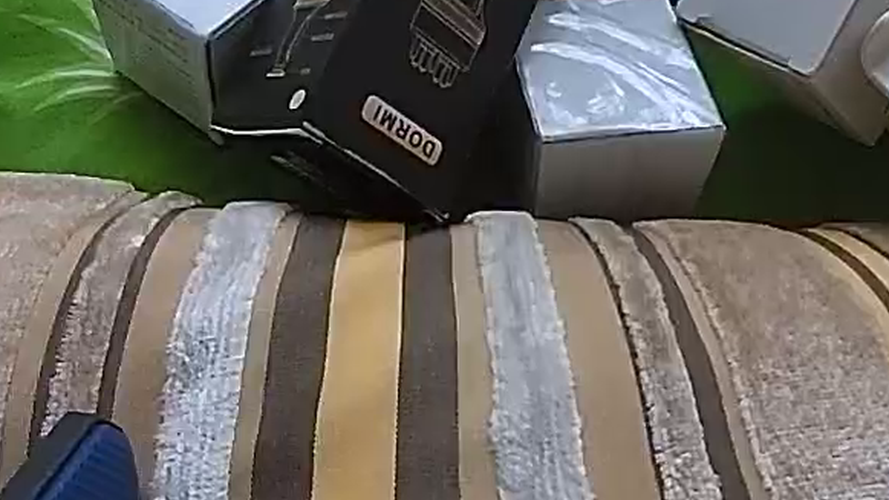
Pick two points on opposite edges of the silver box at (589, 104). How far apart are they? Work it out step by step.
Real size ≈ 4.2 cm
Opposite edges: (516, 104), (716, 104)
Size in the image = 716 − 516 = 200 px
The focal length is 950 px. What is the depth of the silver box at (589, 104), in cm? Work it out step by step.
Depth = focal length × real size ÷ size in the image = 950 × 4.2 ÷ 200 = 19.9 cm
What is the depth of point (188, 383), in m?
0.115
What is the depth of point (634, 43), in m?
0.204
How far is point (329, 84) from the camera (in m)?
0.162
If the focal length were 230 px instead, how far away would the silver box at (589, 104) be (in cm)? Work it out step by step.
Depth = focal length × real size ÷ size in the image = 230 × 4.2 ÷ 200 = 4.8 cm
